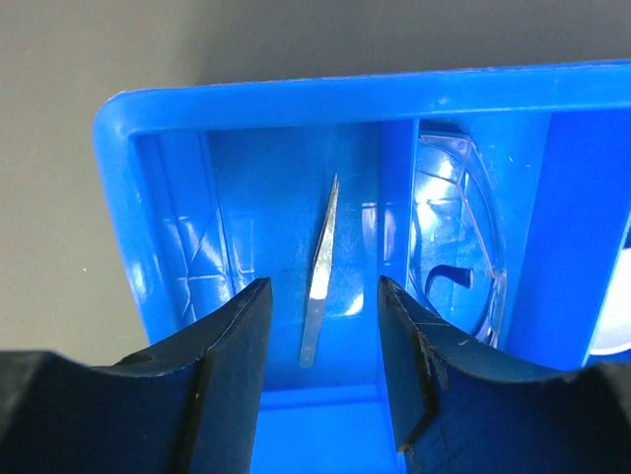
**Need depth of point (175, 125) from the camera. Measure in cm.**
Measured from the camera, point (175, 125) is 10.1 centimetres away.

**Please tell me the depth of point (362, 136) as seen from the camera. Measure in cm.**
The distance between the lens and point (362, 136) is 18.2 centimetres.

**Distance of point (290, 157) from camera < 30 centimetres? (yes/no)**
yes

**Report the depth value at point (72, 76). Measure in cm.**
Point (72, 76) lies at roughly 17.0 centimetres from the camera.

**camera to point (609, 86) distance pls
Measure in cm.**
Point (609, 86) has a depth from the camera of 9.8 centimetres.

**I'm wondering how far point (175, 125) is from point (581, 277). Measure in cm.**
The straight-line distance between point (581, 277) and point (175, 125) is 17.7 centimetres.

